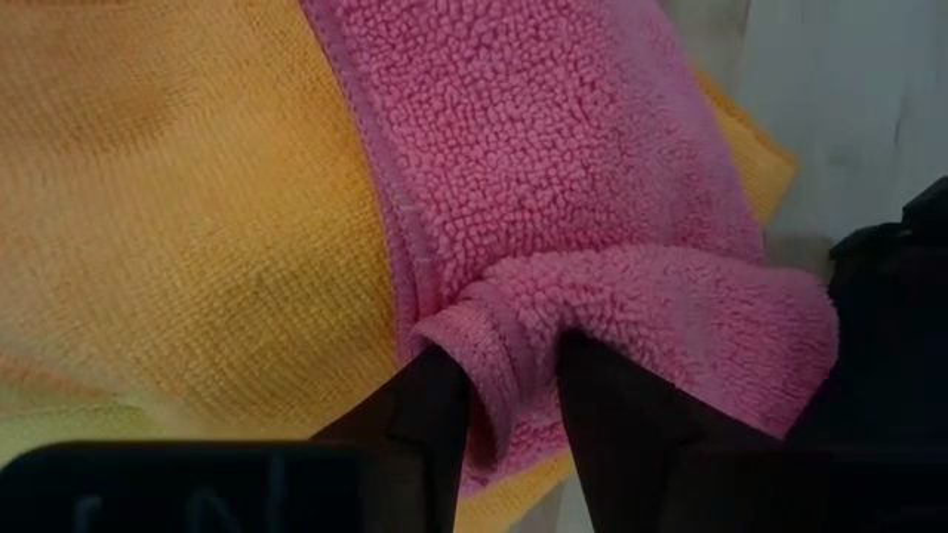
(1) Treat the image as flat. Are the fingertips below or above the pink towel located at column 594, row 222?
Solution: In the image, the fingertips are below the pink towel located at column 594, row 222.
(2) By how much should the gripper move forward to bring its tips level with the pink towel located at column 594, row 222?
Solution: 1.5 cm ahead.
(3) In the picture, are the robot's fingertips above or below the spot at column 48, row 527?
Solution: In the picture, the robot's fingertips are above the spot at column 48, row 527.
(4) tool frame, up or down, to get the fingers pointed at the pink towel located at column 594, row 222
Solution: You'd move up.
